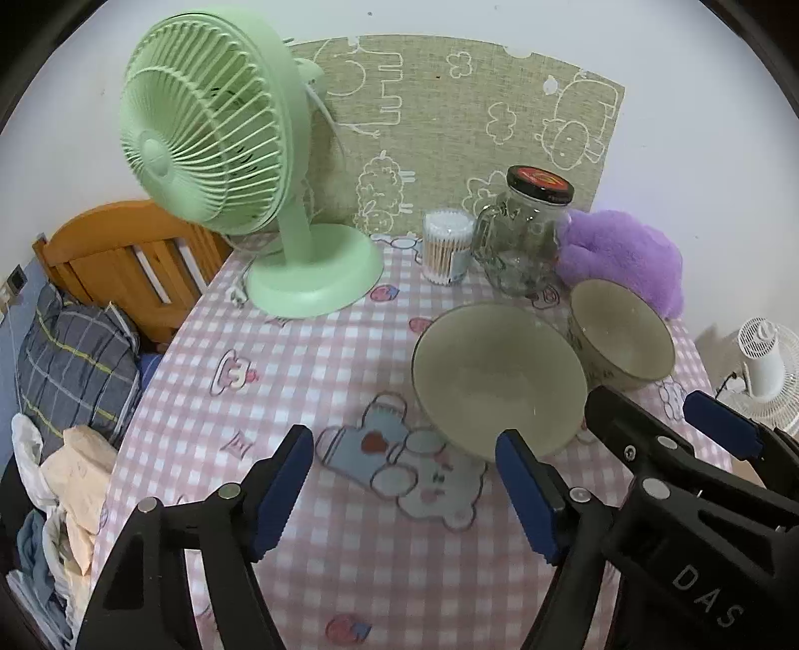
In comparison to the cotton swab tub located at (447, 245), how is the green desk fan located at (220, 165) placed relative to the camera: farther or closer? Closer
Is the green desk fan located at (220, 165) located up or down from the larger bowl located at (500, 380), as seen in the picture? Up
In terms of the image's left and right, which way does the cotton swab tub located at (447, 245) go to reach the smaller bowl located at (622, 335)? Right
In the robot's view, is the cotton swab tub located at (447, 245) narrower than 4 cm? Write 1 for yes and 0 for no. 0
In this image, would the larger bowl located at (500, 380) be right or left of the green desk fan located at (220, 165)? Right
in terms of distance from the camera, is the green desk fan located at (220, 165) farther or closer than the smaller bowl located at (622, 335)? Closer
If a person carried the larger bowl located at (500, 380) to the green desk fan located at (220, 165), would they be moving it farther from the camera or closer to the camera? Closer
